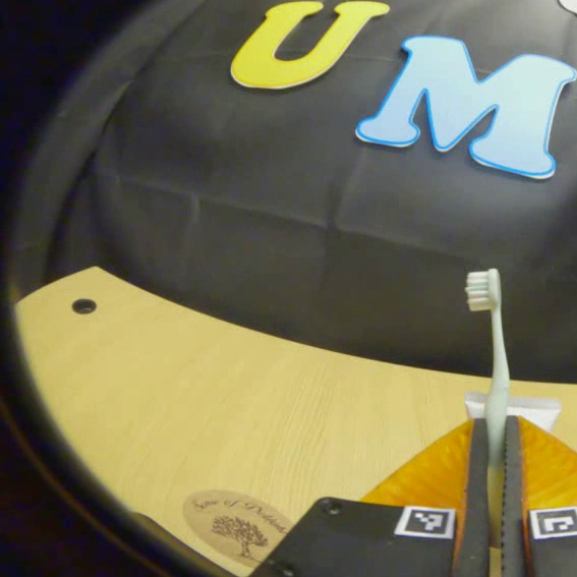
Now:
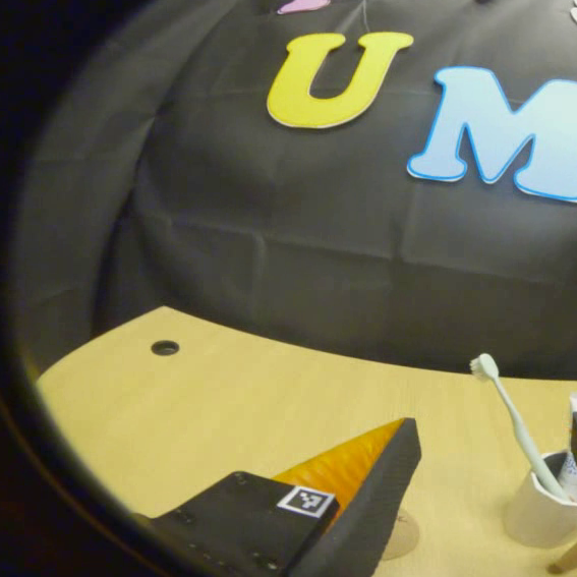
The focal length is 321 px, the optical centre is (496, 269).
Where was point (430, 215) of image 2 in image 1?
[373, 182]
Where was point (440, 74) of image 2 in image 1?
[408, 42]
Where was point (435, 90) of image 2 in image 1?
[400, 56]
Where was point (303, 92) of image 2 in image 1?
[268, 54]
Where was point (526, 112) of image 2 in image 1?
[492, 82]
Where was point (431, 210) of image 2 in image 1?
[375, 176]
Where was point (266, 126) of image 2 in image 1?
[225, 87]
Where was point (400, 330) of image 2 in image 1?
[328, 310]
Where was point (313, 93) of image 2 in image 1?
[278, 55]
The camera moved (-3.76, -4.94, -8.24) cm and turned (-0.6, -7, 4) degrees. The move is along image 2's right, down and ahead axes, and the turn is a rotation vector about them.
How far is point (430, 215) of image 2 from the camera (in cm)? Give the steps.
In image 1: (373, 182)
Lens distortion: too large to triangulate
Depth by eye ≈ 66.7 cm
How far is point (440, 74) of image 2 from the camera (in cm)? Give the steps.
In image 1: (408, 42)
Lens distortion: too large to triangulate
Depth by eye ≈ 62.1 cm
